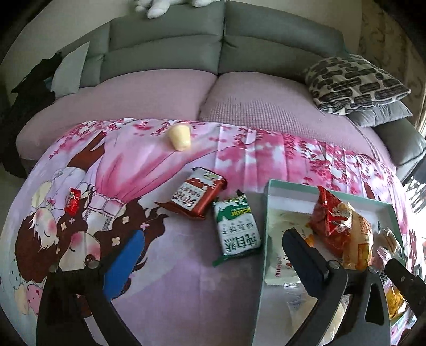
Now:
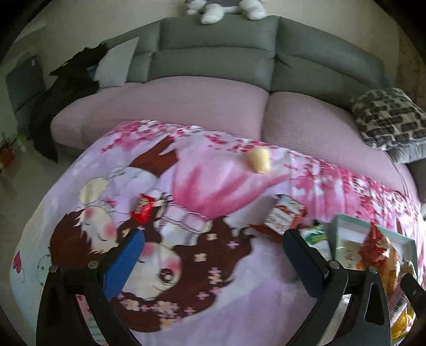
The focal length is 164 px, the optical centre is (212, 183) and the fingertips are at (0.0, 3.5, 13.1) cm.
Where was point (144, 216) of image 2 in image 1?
[73, 208]
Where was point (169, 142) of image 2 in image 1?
[101, 138]
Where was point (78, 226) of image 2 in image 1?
[31, 228]
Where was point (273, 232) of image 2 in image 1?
[181, 209]
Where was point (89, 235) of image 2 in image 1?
[39, 234]
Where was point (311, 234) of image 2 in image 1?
[229, 206]
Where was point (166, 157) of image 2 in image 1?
[95, 152]
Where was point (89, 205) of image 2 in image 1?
[38, 207]
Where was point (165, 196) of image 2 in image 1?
[90, 187]
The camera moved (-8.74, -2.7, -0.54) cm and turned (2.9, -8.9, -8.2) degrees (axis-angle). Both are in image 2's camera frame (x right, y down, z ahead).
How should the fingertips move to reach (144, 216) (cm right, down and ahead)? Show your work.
In image 1: (73, 208)
Lens distortion: too large to triangulate
Depth by eye ≈ 21.9 cm
Right of the camera ≈ -9.8 cm
Down from the camera ≈ 4.7 cm
Offset = (right, down, depth) − fingertips = (-9.8, 4.7, 21.9) − (0.0, 3.5, 13.1) = (-9.8, 1.2, 8.8) cm
Would closing now pinch that exact spot? no
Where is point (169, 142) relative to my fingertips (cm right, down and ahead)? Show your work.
In image 1: (101, 138)
Lens distortion: too large to triangulate
Depth by eye ≈ 32.8 cm
Right of the camera ≈ -8.9 cm
Down from the camera ≈ -8.5 cm
Offset = (right, down, depth) − fingertips = (-8.9, -8.5, 32.8) − (0.0, 3.5, 13.1) = (-8.9, -12.0, 19.7) cm
Would closing now pinch that exact spot? no
